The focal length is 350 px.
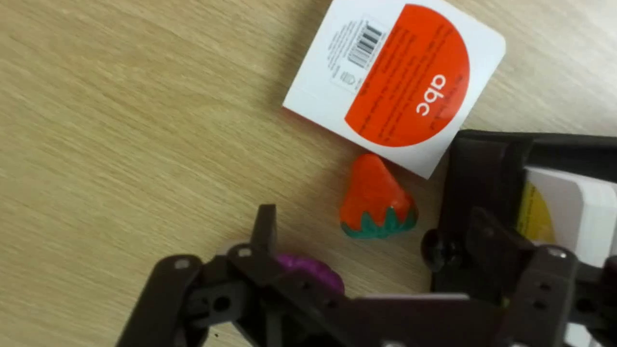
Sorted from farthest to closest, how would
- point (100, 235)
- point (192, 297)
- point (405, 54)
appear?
point (100, 235) → point (405, 54) → point (192, 297)

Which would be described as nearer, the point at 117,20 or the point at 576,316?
the point at 576,316

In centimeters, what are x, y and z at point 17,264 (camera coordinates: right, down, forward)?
(-17.9, 5.5, 21.8)

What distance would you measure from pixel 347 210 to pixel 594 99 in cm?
18.0

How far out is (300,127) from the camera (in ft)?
0.714

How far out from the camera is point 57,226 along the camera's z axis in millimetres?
216

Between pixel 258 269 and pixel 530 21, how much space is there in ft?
0.737

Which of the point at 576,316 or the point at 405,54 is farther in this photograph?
the point at 405,54

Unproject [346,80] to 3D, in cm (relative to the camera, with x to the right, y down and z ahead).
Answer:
(2.1, -5.4, 20.0)

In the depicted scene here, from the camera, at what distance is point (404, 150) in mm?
212

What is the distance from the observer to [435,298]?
98 mm

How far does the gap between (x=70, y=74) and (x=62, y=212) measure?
8.2 centimetres

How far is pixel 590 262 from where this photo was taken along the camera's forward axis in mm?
118

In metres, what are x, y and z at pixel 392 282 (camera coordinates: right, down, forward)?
(0.057, 0.073, 0.240)

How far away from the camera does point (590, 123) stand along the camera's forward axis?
23.1cm

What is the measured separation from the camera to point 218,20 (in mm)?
204

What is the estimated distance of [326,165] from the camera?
22.3cm

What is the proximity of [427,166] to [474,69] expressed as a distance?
0.061 metres

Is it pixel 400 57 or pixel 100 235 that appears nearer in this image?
pixel 400 57

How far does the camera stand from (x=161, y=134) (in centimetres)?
21.2

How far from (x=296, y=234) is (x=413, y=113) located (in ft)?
0.343

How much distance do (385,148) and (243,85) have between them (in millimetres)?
92

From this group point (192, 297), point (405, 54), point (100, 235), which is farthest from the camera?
point (100, 235)
